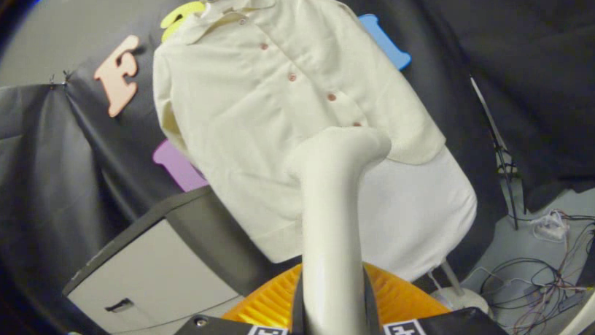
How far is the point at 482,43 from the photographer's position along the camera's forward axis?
594mm

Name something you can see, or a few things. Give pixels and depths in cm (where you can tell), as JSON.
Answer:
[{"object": "white board", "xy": [425, 214], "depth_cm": 36.4}, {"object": "floor", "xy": [506, 243], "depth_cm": 84.2}, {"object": "shirt", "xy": [272, 112], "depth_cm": 39.3}, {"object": "steamer", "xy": [334, 236]}, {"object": "cabinet", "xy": [155, 279], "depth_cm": 24.5}]

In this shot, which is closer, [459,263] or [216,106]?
[216,106]

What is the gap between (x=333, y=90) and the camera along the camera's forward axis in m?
0.40

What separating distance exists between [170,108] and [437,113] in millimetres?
819

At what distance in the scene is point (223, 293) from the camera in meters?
0.26

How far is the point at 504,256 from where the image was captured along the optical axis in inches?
31.55

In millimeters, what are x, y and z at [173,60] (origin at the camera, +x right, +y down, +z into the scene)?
(-273, -250, 408)

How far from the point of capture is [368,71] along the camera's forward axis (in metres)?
0.39

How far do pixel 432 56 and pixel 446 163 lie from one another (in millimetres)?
605

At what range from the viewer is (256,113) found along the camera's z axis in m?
0.39

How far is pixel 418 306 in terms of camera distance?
3.13 inches

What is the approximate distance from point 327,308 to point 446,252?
39.0cm

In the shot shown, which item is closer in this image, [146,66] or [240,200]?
[240,200]

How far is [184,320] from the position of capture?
0.822 feet

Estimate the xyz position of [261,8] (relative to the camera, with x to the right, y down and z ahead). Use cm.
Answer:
(-9.7, -39.4, 40.8)

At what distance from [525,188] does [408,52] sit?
3.197 ft
